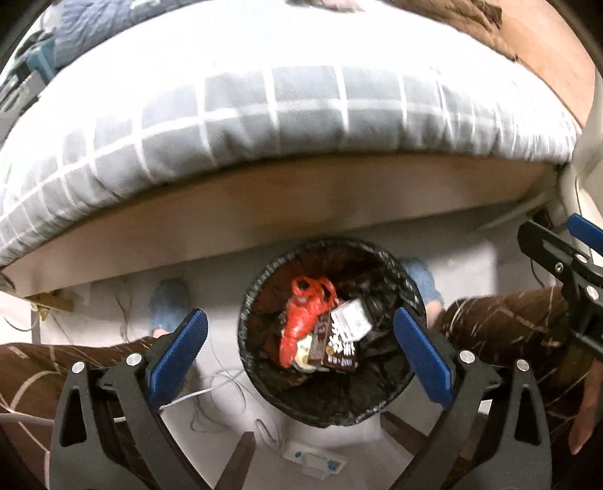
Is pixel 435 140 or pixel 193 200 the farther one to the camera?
pixel 193 200

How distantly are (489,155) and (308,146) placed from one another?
23.9 centimetres

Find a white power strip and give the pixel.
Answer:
[314, 457]

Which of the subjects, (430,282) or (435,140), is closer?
(435,140)

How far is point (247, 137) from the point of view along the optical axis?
13.8 centimetres

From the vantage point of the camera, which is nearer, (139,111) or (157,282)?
(139,111)

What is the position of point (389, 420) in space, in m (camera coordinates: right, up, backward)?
(0.222, -0.425, -0.422)

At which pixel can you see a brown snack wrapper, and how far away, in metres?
[339,348], 0.431 metres

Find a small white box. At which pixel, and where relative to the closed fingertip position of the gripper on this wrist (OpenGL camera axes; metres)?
(352,319), offset (0.107, -0.108, -0.314)

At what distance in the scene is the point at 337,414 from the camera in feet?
0.864

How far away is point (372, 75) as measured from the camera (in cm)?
12.8

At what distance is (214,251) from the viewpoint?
32.8 centimetres

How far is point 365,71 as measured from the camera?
127mm

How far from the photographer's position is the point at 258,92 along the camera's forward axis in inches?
4.88

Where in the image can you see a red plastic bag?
(301, 323)

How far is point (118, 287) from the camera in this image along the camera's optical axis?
0.565m

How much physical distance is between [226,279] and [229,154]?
1.608ft

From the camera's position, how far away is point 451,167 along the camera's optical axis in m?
0.238

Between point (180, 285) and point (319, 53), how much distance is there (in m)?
0.593

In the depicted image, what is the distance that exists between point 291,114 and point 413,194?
0.737ft

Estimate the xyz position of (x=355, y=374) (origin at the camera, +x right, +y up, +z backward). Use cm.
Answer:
(11.0, -24.6, -39.5)
